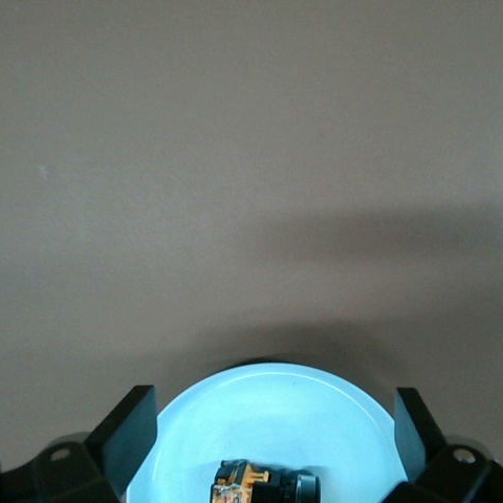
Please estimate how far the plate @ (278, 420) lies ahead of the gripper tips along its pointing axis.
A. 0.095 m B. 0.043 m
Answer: A. 0.095 m
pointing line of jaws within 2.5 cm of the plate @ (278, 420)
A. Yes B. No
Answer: B. No
